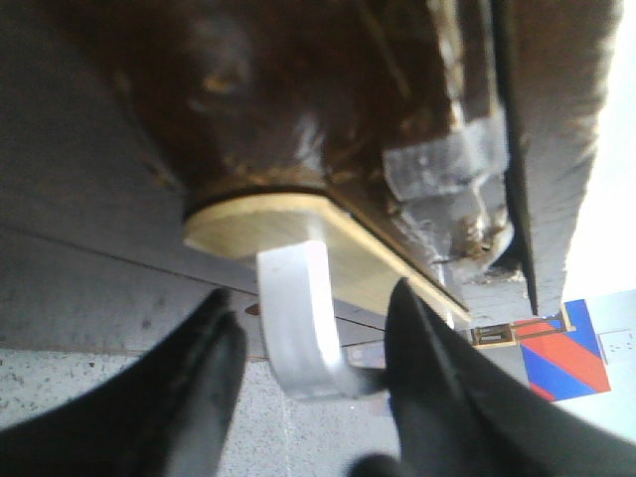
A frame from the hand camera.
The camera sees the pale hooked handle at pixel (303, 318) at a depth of 9.2 centimetres.
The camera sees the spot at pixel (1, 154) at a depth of 6.5 centimetres.
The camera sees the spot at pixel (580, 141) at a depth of 7.9 centimetres.
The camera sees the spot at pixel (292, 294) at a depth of 9.3 centimetres.
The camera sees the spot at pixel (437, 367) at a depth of 9.1 centimetres.
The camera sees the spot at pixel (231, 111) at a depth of 6.1 centimetres.
